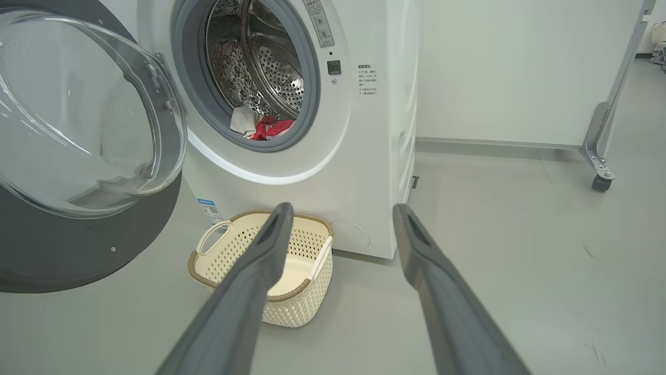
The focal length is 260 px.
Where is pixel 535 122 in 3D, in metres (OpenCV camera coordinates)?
(0.688, -0.293, 0.859)

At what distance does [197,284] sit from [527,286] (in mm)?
801

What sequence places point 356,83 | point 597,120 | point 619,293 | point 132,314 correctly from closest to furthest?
point 356,83 → point 619,293 → point 132,314 → point 597,120

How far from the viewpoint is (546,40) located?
28.16 inches

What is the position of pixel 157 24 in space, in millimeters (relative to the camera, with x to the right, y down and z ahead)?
(-338, -354, 478)

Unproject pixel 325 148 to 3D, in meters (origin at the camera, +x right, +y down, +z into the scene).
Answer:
(-0.016, -0.117, 0.506)

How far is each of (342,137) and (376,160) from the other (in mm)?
76

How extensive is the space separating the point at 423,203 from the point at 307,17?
2.055 feet

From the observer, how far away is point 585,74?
73.0 cm

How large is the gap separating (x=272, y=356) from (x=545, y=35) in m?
1.10

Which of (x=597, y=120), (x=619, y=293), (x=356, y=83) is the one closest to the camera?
(x=356, y=83)

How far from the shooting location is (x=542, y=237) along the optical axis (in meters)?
0.66

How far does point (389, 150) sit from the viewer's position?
0.46 meters

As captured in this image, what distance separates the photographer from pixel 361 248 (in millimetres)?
639

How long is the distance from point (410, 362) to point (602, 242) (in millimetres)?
596

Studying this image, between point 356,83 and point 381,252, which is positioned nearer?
point 356,83

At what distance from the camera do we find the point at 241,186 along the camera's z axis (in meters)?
0.64

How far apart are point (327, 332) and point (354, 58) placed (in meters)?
0.51

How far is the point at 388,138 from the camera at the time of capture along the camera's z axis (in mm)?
441

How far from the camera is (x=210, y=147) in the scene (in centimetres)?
62.1

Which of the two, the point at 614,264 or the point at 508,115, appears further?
the point at 508,115

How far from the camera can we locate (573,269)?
0.58 metres

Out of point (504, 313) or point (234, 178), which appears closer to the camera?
point (504, 313)
